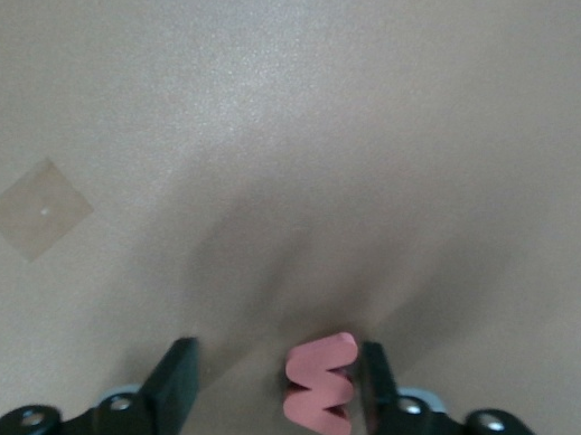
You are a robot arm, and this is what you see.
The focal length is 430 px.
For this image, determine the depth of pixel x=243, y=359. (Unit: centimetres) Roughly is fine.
Around 16 centimetres
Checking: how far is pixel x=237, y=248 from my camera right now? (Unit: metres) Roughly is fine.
Around 0.15 metres
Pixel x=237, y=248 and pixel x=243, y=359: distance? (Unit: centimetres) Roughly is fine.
Around 4 centimetres
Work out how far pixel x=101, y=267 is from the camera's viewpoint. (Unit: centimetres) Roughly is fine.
Around 15 centimetres
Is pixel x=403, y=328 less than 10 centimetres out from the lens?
No
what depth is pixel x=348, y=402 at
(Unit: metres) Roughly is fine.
Around 0.16 metres
